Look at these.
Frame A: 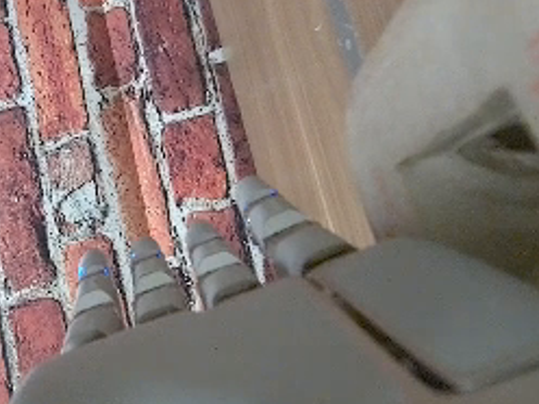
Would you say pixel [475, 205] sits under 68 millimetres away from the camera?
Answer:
no
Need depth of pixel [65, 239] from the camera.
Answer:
about 495 millimetres
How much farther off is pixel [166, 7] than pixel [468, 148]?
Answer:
about 430 millimetres
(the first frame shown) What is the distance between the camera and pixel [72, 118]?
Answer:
about 506 millimetres
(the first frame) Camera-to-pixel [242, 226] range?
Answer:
about 534 millimetres
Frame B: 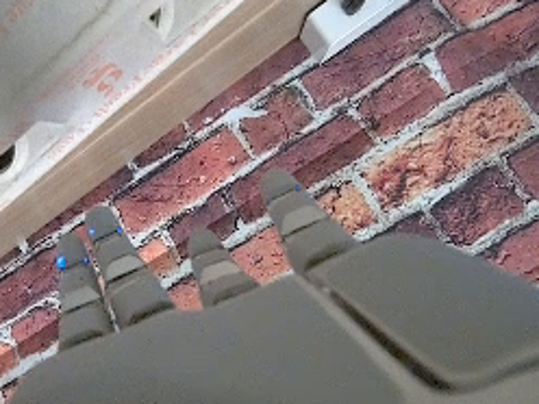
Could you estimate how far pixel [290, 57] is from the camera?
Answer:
about 689 millimetres
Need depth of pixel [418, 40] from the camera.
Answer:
about 697 millimetres
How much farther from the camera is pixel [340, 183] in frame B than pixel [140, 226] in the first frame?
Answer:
171 millimetres
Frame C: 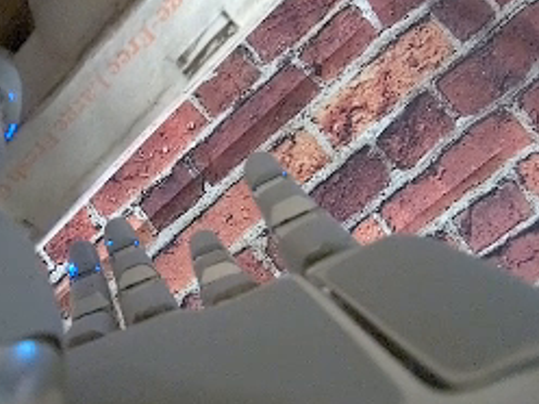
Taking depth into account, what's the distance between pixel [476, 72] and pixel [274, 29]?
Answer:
about 248 millimetres
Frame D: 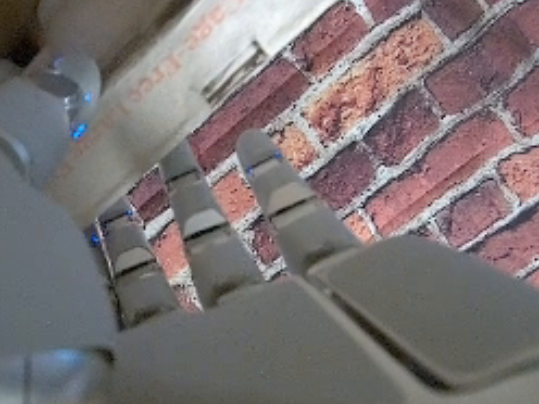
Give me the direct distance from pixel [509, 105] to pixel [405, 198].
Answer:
about 156 millimetres
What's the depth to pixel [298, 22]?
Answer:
about 155 millimetres
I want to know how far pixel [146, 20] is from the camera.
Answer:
about 147 millimetres
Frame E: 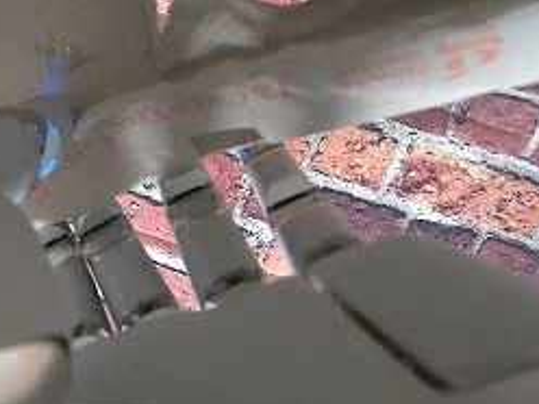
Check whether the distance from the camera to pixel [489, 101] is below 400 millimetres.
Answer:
no
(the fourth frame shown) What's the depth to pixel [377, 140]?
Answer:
about 723 millimetres
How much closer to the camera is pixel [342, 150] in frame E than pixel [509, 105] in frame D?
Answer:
141 millimetres
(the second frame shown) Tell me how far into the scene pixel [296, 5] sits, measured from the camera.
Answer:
about 567 millimetres
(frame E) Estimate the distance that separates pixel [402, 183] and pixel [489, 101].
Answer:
about 117 millimetres
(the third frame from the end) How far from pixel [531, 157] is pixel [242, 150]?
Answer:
about 347 millimetres
